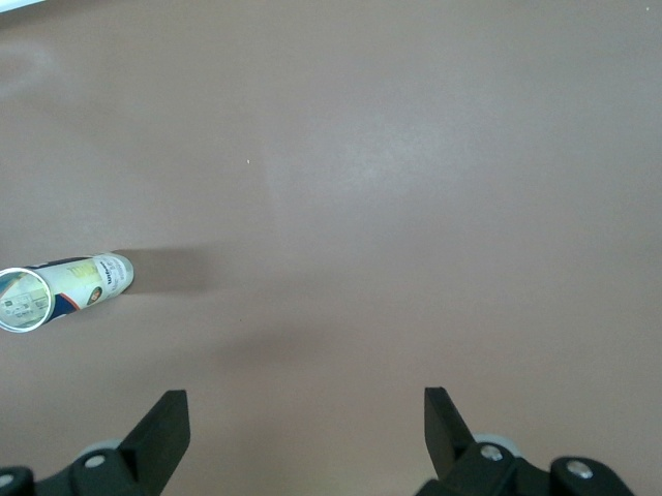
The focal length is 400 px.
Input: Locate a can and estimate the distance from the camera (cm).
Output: [63, 289], 47.1 cm
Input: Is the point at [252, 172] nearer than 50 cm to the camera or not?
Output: No.
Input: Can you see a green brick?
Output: No.
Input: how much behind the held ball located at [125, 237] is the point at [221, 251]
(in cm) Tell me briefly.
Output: I don't see any held ball in this image.
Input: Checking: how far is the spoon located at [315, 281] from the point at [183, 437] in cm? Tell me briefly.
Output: I can't tell, because I don't see any spoon.
